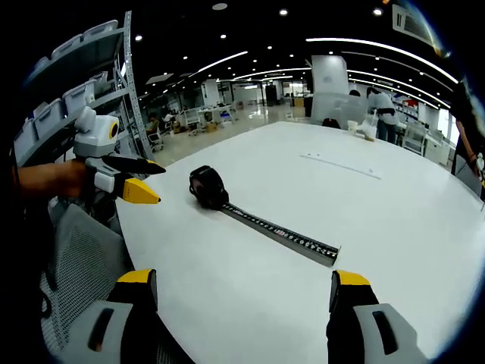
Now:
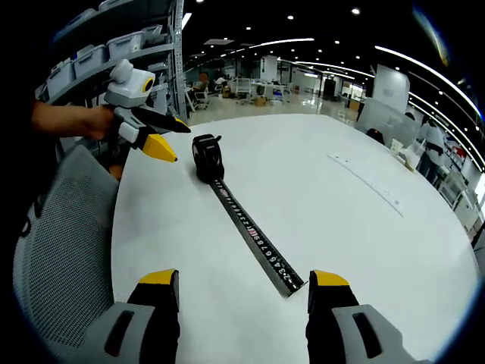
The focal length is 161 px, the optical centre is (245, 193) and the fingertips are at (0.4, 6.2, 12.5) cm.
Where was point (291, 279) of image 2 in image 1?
[329, 251]
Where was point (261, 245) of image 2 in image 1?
[293, 238]
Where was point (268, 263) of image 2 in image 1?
[305, 249]
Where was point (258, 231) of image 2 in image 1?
[284, 230]
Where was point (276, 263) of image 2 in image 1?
[311, 246]
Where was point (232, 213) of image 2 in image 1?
[255, 226]
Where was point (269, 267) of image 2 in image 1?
[307, 251]
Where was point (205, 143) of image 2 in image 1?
[207, 174]
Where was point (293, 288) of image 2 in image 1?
[333, 256]
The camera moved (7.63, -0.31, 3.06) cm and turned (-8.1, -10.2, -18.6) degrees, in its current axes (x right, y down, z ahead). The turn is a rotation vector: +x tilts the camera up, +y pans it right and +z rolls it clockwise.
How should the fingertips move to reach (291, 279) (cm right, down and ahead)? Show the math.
Match in image 1: (329, 251)
Lens distortion: too large to triangulate
Depth by eye ≈ 16.7 cm
Right of the camera ≈ 5.6 cm
Down from the camera ≈ 10.3 cm
From the fingertips = (right, down, depth) - fingertips = (5.6, 10.3, 16.7) - (0.4, 6.2, 12.5) = (5.2, 4.1, 4.2) cm
Would closing now pinch that exact spot? no
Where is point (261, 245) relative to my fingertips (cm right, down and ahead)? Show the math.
Match in image 1: (293, 238)
Lens distortion: small
With the camera's turn undone = (293, 238) rotated by (8.1, 10.2, 18.6) degrees = (309, 234)
Disparity in x = 309 - 261 = 48 px
Pixels from centre = 309 - 245 = 64 px
Depth = (focal length · move right - pixels from centre · move ahead) / disparity = (161 · 7.63 - 64 · 3.06) / 48 = (1228.43 - 195.84) / 48 = 1032.59 / 48 = 21.5 cm
Right of the camera ≈ 2.3 cm
Down from the camera ≈ 7.2 cm
From the fingertips = (right, down, depth) - fingertips = (2.3, 7.2, 21.5) - (0.4, 6.2, 12.5) = (1.9, 1.0, 9.0) cm
Would closing now pinch that exact spot? no
